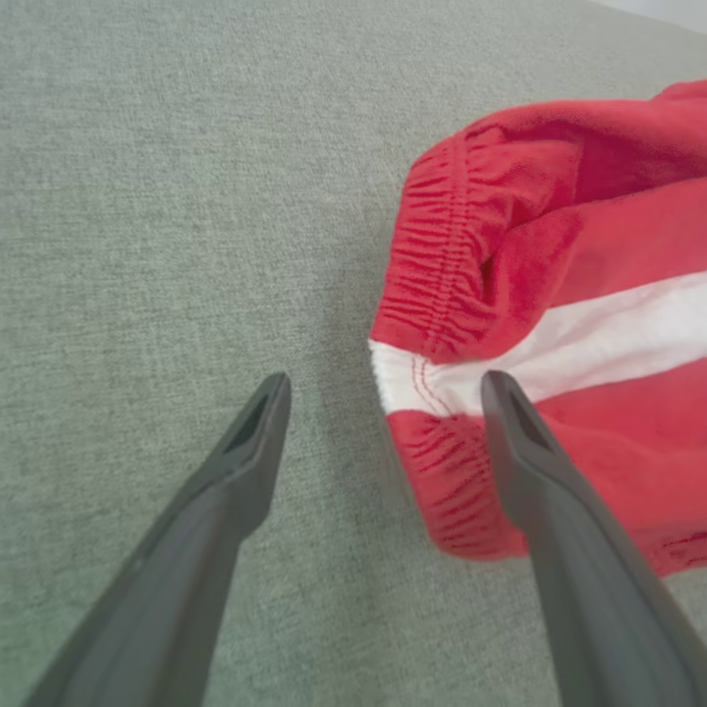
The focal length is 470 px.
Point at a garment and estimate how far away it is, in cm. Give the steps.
Position in the image: (634, 324)
Opposite edges: (600, 102), (668, 575)
Size in the image = √((668 − 600)² + (575 − 102)²) = 478 px
Real size ≈ 12.8 cm
Depth = focal length × real size / size in the image = 470 × 12.8 / 478 = 12.6 cm
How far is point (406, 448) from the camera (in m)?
0.105
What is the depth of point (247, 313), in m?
0.136
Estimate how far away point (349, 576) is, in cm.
12.3
